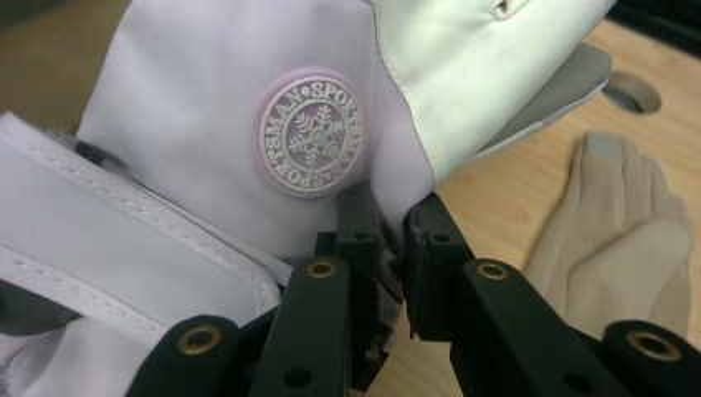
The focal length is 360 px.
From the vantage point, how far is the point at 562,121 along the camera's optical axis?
26.9cm

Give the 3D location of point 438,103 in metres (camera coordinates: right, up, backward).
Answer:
(0.023, 0.025, -0.093)

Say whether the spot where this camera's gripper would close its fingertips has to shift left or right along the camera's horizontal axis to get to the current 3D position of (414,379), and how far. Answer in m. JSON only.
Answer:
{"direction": "right", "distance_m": 0.023}

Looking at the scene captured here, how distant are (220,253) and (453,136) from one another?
68mm

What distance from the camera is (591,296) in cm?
20.2

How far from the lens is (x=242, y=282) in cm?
9.4

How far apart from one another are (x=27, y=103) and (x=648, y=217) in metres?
0.38

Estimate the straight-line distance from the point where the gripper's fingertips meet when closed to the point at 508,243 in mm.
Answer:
136

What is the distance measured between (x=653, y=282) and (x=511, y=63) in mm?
201

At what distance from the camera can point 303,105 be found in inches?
3.63

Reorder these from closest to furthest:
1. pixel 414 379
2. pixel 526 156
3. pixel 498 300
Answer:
pixel 498 300, pixel 414 379, pixel 526 156

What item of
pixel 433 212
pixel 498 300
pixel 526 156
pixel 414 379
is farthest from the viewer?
pixel 526 156

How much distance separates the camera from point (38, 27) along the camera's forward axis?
0.18m

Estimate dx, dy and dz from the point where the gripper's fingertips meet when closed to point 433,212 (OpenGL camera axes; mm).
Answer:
(12, 3, 23)

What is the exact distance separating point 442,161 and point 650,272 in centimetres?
20.1

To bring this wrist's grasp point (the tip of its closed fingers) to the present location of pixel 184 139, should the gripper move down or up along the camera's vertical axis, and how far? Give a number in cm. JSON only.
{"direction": "up", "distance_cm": 2.1}

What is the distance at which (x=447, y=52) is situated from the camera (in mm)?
90

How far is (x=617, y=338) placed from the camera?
5.4 cm

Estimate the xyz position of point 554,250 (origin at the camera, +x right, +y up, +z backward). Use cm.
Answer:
(12.3, -3.2, -21.5)

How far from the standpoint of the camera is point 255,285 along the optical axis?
0.310ft

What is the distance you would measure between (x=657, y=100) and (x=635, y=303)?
0.613 feet

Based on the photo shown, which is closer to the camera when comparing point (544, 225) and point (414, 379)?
point (414, 379)

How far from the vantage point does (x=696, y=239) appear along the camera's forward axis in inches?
9.00

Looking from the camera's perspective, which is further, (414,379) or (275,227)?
(414,379)

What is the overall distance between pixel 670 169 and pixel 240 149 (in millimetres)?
303

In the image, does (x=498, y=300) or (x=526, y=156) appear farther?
(x=526, y=156)

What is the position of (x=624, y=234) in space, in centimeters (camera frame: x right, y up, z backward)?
(17.2, -2.3, -22.3)
